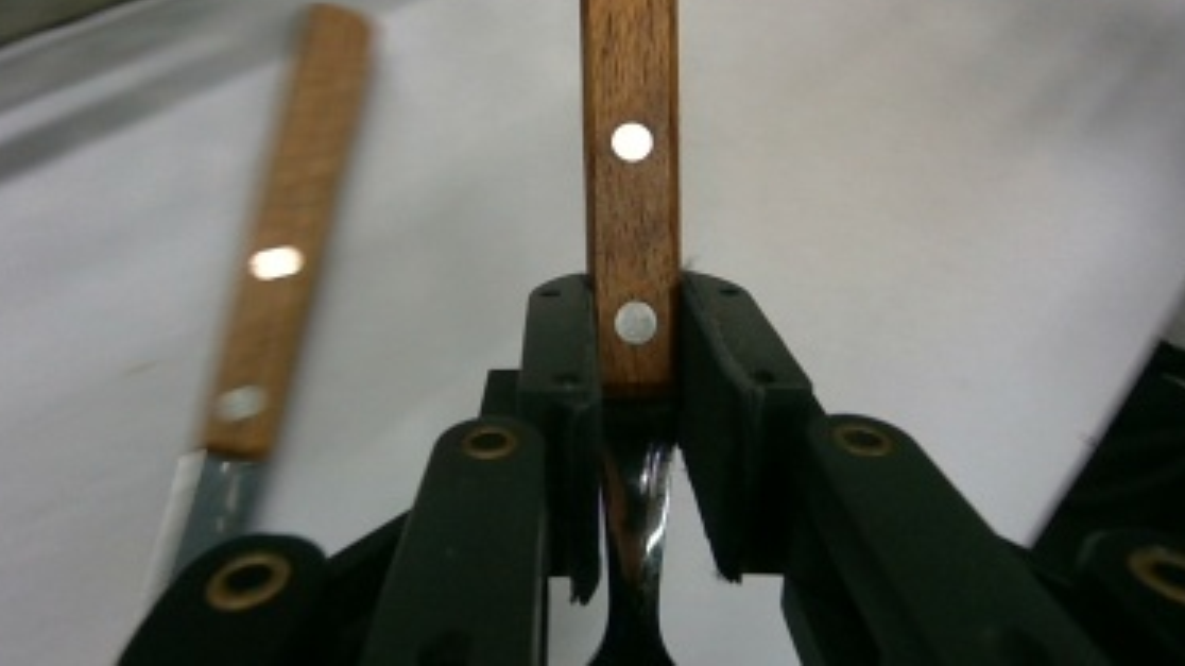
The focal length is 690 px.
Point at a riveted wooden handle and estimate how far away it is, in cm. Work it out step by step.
Position in the image: (281, 253)
Edges: (233, 457), (343, 11)
Size in the image = √((343 − 233)² + (457 − 11)²) = 459 px
Real size ≈ 9.6 cm
Distance from the camera = focal length × real size ÷ size in the image = 690 × 9.6 ÷ 459 = 14.4 cm
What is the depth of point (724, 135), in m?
0.196
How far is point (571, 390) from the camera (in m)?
0.072
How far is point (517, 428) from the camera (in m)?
0.069
